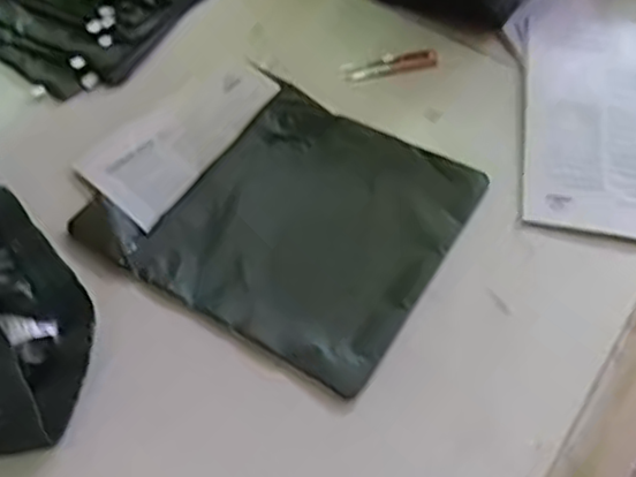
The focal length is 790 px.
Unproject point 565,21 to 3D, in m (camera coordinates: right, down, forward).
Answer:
(0.274, -0.241, 0.891)

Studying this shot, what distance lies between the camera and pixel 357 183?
2.447ft

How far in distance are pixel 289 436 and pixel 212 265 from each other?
16.1 centimetres

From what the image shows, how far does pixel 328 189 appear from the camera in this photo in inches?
29.16

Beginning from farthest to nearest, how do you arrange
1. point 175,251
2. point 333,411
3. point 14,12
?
1. point 14,12
2. point 175,251
3. point 333,411

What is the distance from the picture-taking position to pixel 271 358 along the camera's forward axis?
2.028 ft

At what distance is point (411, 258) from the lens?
2.293 ft

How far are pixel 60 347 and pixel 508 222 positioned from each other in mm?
404

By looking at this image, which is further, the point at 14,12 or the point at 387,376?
the point at 14,12

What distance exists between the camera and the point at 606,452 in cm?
60.6

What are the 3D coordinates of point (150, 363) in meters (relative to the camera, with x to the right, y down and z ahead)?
(-0.130, 0.097, 0.610)

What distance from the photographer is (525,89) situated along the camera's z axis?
2.699 feet

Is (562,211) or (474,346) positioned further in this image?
(562,211)

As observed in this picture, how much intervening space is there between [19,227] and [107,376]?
16.7 cm

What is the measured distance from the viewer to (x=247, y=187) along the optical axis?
2.378ft

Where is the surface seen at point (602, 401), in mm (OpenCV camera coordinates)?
(223, 128, 633)

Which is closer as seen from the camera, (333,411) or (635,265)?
(333,411)

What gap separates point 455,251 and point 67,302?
33.3 cm

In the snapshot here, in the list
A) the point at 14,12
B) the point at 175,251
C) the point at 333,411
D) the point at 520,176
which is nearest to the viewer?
the point at 333,411

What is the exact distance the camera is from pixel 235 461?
59.1 centimetres

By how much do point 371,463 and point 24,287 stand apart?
0.985 feet

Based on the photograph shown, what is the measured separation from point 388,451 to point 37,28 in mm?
559

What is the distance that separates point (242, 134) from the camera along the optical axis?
0.762m
